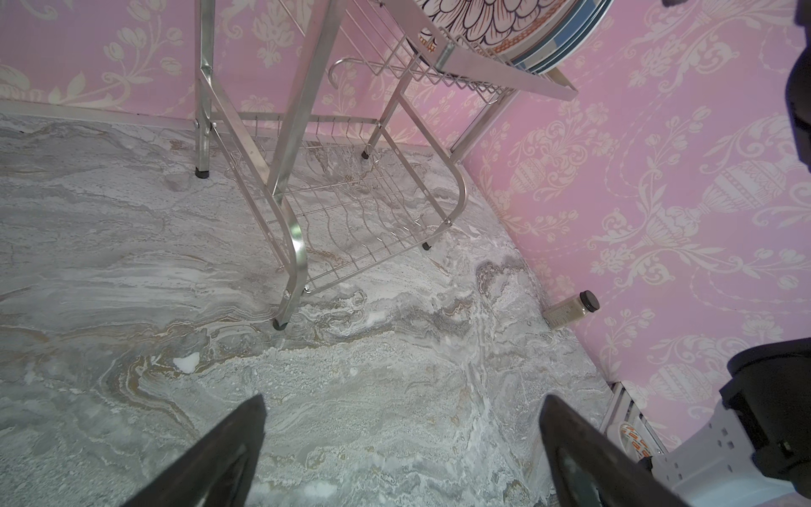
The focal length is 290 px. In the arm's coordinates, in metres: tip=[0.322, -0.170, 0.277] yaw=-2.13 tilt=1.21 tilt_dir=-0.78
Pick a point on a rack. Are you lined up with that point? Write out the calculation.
Rack: pixel (342, 212)
Going straight down, the gripper lands at: (255, 470)
Error right in the picture ≈ 0.039 m
Error up in the picture ≈ 0.344 m
Picture right, in the arm's axes = (cos(yaw), sin(yaw)) = (cos(-2.13), sin(-2.13)) = (-0.531, -0.848)
Picture up, in the arm's axes = (-sin(yaw), cos(yaw)) = (0.848, -0.531)
Move = error right * picture right + error up * picture up = 0.039 * (-0.531, -0.848) + 0.344 * (0.848, -0.531) = (0.271, -0.216) m
Goal = tip + move = (0.322, -0.170) + (0.271, -0.216) = (0.593, -0.386) m
Length of the move = sqrt(0.271^2 + (-0.216)^2) = 0.347 m
Lined up (within 0.02 m)? 0.347 >= 0.02, so no
